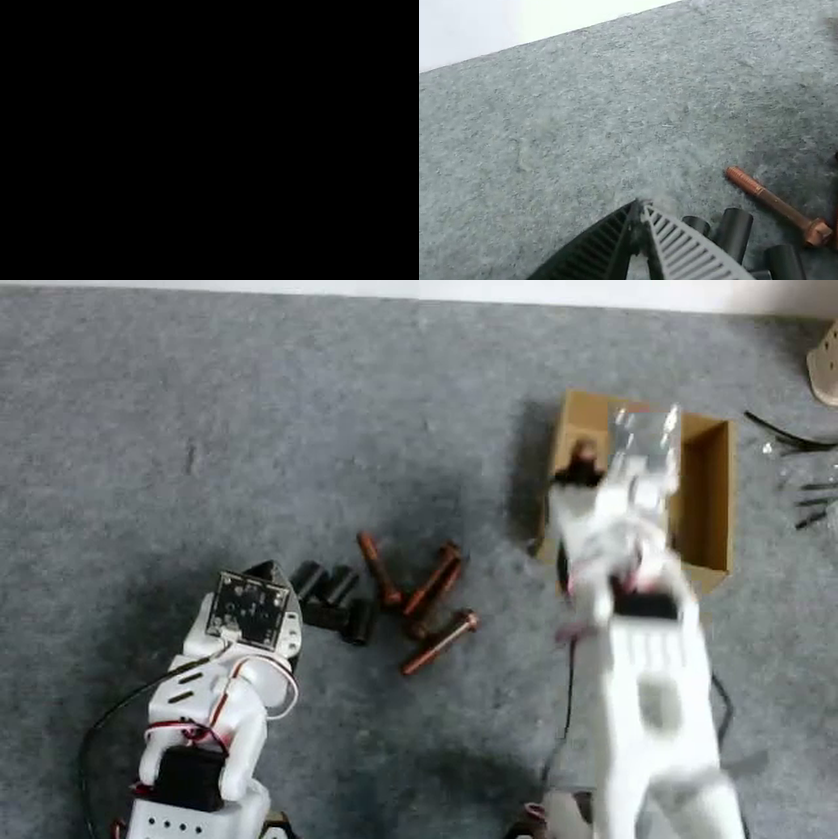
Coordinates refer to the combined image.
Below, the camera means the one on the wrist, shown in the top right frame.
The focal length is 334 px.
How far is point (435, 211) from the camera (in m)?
0.26
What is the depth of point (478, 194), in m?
0.27
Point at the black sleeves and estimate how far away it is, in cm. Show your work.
Pixel: (734, 234)
Edges: (716, 230), (748, 238)
Span in the image = √((748 - 716)² + (238 - 230)²) = 33 px
Actual span ≈ 1.8 cm
Depth = focal length × actual span / span in the image = 334 × 1.8 / 33 = 18.2 cm
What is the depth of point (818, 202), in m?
0.20
